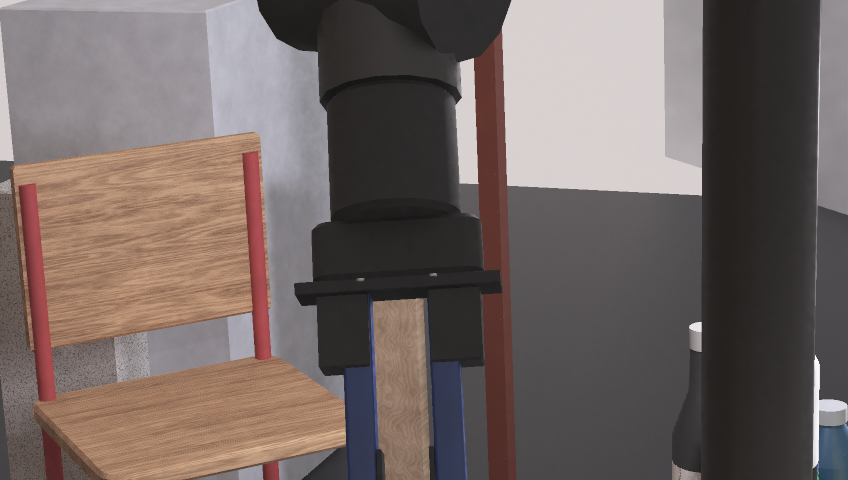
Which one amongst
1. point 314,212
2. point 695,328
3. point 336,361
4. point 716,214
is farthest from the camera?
point 314,212

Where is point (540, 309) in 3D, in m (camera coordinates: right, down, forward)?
(0.302, 0.180, 5.171)

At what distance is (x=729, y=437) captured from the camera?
119.6cm

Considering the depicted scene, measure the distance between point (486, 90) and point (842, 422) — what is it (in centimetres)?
170.0

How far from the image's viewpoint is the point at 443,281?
3.027 feet

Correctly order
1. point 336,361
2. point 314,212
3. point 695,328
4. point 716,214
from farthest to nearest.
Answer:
point 314,212 → point 695,328 → point 716,214 → point 336,361

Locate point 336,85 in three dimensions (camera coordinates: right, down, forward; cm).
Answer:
(-4.1, -7.3, 93.9)

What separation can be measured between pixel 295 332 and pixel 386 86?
10.204ft

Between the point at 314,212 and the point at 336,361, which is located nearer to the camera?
the point at 336,361

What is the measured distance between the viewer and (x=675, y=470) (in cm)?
165.2

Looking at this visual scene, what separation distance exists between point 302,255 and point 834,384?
4.295ft

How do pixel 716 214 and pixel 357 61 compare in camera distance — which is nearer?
pixel 357 61

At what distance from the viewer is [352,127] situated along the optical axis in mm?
930

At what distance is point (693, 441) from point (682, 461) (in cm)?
2.2

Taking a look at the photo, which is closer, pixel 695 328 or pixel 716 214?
pixel 716 214

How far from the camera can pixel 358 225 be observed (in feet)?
3.057

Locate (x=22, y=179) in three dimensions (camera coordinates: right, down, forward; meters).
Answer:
(-0.635, -0.096, 3.151)

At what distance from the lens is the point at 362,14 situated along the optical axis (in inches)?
36.95

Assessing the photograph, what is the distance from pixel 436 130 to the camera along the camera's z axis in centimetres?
93.2

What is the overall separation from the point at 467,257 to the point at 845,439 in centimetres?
83.4

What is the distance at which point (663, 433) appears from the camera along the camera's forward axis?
4266 mm

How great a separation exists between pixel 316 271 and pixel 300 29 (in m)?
0.127

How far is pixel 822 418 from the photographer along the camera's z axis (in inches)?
65.75
